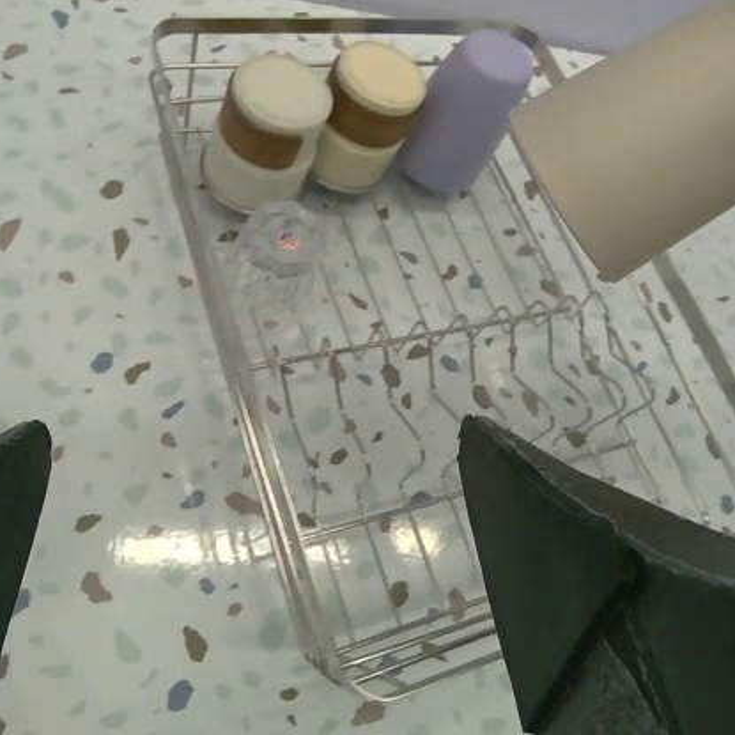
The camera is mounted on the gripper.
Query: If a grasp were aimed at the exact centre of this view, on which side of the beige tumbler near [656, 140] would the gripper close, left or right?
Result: Left
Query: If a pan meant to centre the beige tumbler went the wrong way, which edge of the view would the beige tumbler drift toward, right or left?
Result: Right
